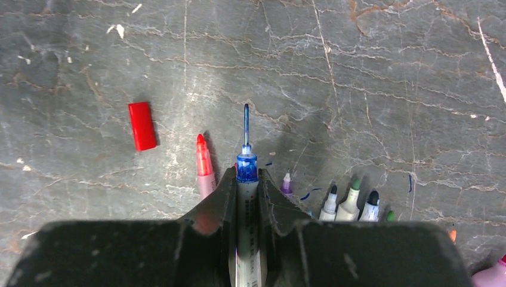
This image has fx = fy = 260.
Okay, and how long is the red cap near column 142, row 125?
1.2 inches.
For the log: distance between the blue pen near column 246, row 166 and the red-tipped pen near column 204, row 162?
2.2 inches.
